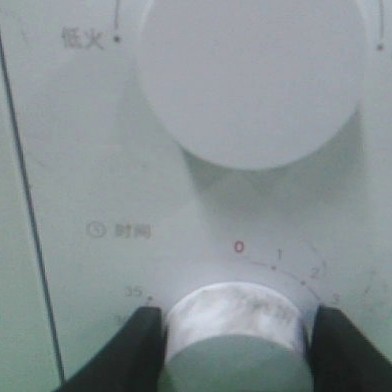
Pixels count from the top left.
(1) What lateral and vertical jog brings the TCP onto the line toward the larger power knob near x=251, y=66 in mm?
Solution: Right: 2 mm and up: 66 mm.
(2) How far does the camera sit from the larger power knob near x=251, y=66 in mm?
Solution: 79 mm.
